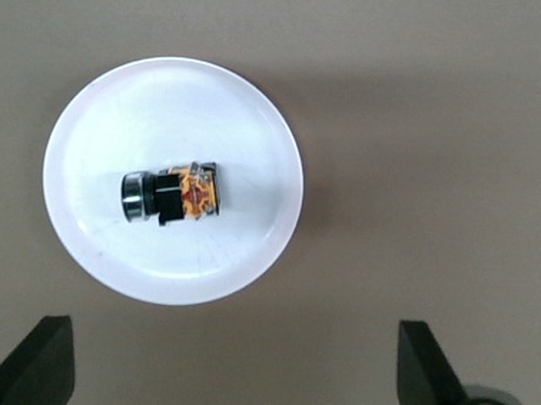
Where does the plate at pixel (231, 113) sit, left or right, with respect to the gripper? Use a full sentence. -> To reach the plate at pixel (231, 113), the hand has to go left.
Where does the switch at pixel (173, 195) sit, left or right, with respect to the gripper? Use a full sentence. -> To reach the switch at pixel (173, 195), the hand has to go left.
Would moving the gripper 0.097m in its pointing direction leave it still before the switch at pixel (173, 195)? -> Yes.
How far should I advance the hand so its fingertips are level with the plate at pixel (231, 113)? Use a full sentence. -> Looking down the gripper's axis, the fingertips are behind the plate at pixel (231, 113) by 245mm.
